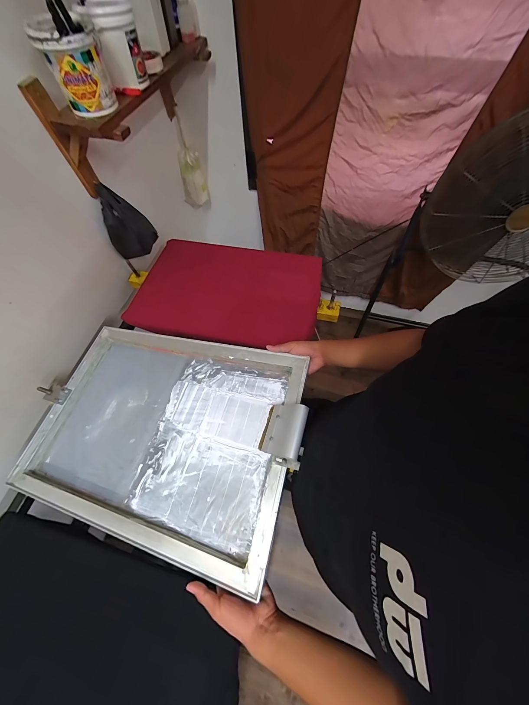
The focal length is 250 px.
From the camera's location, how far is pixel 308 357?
608 mm

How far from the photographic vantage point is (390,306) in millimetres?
1733

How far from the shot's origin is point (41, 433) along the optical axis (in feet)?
2.13

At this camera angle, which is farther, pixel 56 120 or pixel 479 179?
pixel 479 179

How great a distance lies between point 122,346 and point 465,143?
138.3cm

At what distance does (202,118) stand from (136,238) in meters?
0.62

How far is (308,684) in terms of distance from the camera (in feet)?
1.11

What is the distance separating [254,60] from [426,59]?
54.5 cm

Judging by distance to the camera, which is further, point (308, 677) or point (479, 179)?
point (479, 179)

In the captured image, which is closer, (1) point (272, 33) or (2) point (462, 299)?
(1) point (272, 33)

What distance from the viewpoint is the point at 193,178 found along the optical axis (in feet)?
3.79

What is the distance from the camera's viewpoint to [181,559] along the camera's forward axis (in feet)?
1.52

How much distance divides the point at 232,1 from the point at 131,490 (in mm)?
1363

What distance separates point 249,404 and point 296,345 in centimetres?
18.5

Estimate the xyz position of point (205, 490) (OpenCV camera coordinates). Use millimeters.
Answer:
(-126, 296, 531)

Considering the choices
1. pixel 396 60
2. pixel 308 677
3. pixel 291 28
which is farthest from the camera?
pixel 396 60

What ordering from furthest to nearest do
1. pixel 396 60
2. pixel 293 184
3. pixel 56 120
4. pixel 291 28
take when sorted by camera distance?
pixel 293 184
pixel 396 60
pixel 291 28
pixel 56 120

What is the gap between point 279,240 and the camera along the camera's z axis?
1407mm

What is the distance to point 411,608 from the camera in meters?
0.19

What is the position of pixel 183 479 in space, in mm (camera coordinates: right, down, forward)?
(-180, 282, 548)

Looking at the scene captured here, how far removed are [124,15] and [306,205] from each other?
2.744 ft

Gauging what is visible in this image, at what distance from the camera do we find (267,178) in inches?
45.87

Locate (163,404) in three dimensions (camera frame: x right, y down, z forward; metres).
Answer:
(-0.265, 0.136, 0.647)
